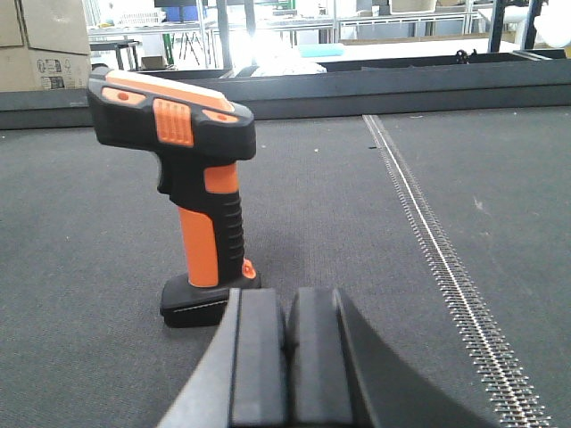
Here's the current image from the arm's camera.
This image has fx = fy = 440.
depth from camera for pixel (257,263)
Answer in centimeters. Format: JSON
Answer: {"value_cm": 41.0}
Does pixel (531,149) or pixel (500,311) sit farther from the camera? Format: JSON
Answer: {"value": "pixel (531,149)"}
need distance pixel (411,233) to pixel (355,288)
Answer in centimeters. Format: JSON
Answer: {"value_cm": 11.2}
